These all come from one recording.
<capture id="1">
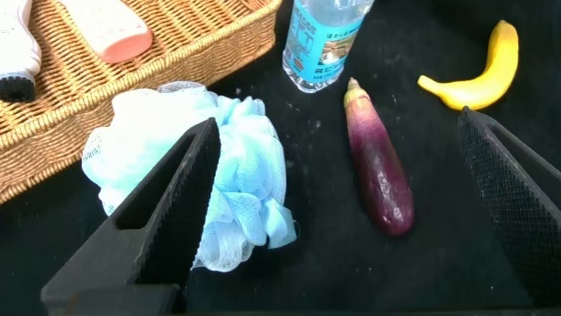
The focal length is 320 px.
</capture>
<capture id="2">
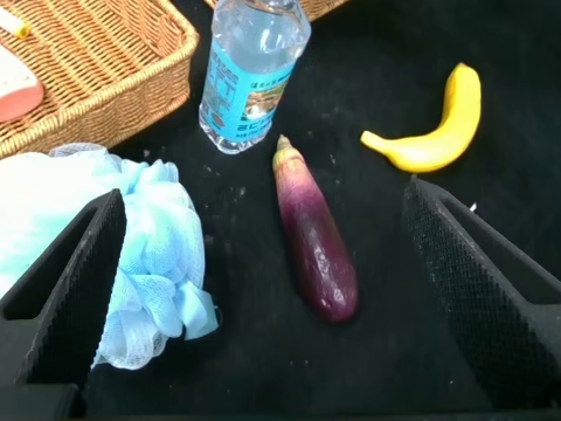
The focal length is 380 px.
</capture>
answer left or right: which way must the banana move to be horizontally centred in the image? Left
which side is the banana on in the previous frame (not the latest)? Right
